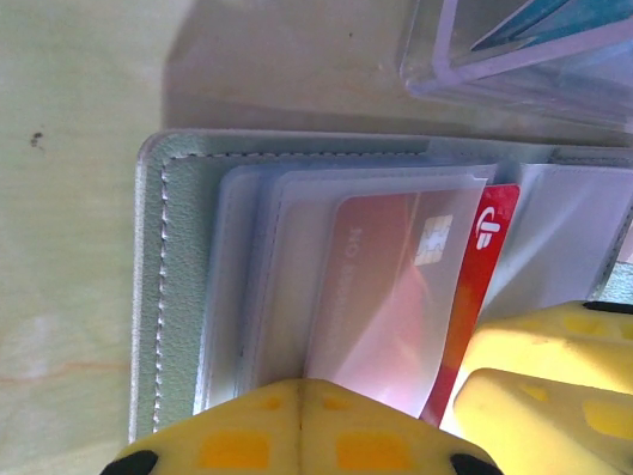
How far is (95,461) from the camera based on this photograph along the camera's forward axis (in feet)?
0.286

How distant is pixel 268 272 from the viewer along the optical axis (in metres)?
0.078

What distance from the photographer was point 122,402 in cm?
8.5

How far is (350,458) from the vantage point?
0.065 meters

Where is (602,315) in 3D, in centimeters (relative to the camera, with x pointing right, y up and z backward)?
(7.9, -2.2, -13.3)

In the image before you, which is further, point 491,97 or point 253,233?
point 491,97

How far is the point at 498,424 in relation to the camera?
0.104 metres

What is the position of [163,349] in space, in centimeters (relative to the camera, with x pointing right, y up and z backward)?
(-2.6, -1.9, -7.9)

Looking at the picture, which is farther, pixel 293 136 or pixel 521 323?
pixel 521 323

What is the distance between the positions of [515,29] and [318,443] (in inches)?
3.15

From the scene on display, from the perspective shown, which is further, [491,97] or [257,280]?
[491,97]

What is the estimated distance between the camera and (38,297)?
69 mm

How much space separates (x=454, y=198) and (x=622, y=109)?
0.079 metres

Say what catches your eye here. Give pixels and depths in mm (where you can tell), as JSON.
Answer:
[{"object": "card holder", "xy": [182, 266], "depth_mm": 74}, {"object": "clear box", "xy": [535, 61]}]

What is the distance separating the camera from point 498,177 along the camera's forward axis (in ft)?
0.365

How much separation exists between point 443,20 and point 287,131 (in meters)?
0.038

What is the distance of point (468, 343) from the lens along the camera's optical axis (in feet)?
0.406
